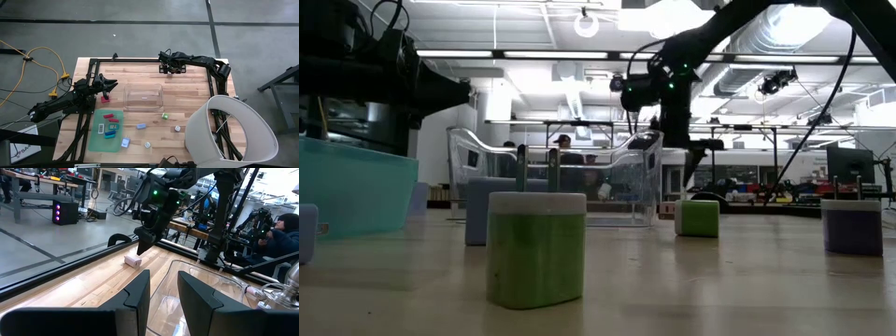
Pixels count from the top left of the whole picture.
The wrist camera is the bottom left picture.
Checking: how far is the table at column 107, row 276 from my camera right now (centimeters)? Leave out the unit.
42.6
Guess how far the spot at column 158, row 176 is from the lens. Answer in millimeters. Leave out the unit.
357
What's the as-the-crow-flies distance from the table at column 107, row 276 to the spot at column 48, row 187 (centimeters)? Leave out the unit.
420.3
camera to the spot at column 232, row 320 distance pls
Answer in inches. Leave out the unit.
1.8
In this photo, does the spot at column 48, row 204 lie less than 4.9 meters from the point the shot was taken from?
Yes.
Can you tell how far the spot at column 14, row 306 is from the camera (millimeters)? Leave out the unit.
264
